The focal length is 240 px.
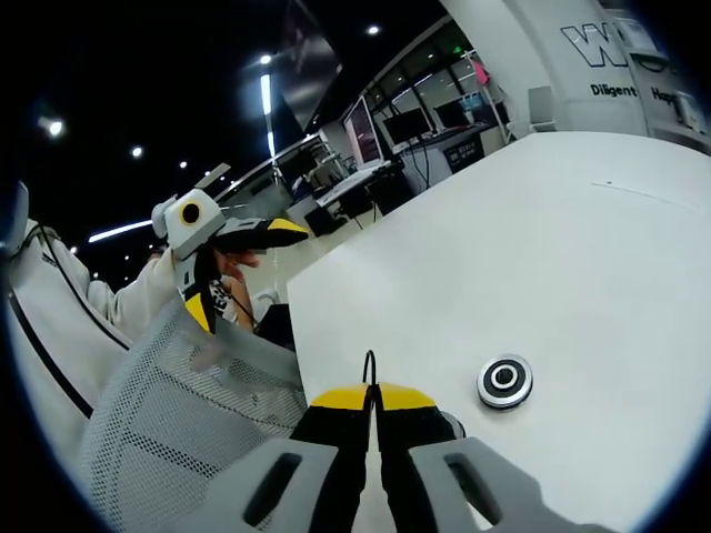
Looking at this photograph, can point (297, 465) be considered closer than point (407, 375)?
Yes

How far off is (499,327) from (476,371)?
0.05 metres

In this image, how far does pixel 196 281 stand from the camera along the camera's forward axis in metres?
0.20

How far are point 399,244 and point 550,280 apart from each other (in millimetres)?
282

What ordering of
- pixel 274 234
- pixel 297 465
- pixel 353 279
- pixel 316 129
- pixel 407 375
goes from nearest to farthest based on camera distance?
pixel 297 465
pixel 407 375
pixel 274 234
pixel 353 279
pixel 316 129

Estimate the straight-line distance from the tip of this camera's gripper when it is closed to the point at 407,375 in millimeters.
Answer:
87

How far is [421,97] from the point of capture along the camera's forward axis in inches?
125.58

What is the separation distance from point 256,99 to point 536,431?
4245 mm

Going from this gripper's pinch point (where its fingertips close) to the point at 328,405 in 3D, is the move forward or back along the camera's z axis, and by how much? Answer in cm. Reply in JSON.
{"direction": "back", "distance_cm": 4.7}

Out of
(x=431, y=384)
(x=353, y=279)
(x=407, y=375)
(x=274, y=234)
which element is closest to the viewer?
(x=431, y=384)

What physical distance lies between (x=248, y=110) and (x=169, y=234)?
410.9cm

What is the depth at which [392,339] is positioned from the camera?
0.25m

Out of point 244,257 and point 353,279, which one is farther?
point 353,279

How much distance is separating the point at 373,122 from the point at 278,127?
4.57 metres

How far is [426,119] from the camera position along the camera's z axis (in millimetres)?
2335

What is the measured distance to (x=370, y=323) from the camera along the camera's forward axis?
0.29m

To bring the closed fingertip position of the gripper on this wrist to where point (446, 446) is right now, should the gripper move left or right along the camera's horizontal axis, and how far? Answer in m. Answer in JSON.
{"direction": "right", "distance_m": 0.019}

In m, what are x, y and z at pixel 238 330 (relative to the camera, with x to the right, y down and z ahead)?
(-0.174, 0.078, 0.284)

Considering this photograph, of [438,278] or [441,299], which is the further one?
[438,278]

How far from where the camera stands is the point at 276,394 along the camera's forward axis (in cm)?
26.5

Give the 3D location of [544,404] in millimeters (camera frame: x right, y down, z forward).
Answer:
(126, 92, 109)

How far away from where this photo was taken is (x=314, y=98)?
2.125 ft

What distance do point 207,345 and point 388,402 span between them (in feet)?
0.86

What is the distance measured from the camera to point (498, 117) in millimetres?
1768

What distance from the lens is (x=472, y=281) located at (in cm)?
25.6

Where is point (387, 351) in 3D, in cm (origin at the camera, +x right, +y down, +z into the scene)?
(2.3, 8.2, 23.7)

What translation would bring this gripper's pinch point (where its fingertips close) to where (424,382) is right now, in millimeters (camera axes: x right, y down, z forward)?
(48, 32, 58)
